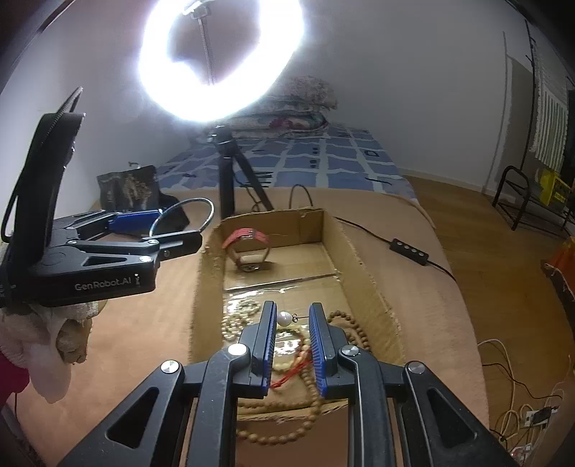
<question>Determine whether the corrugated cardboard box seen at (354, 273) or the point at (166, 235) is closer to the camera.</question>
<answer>the point at (166, 235)</answer>
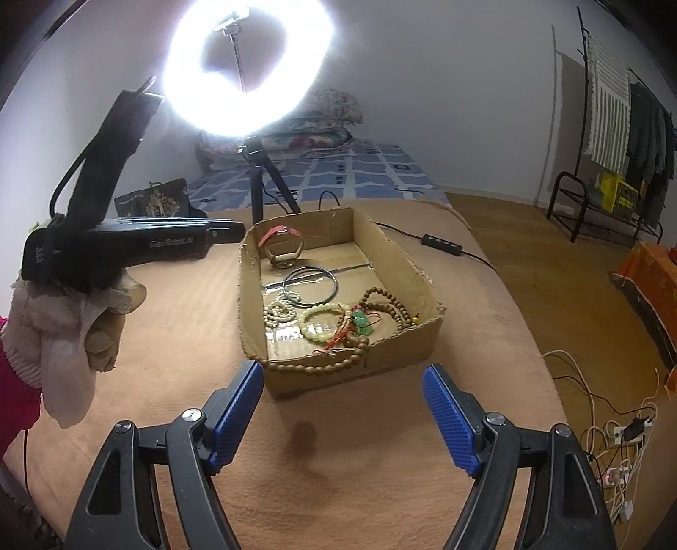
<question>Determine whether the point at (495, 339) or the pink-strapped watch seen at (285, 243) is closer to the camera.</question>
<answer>the point at (495, 339)</answer>
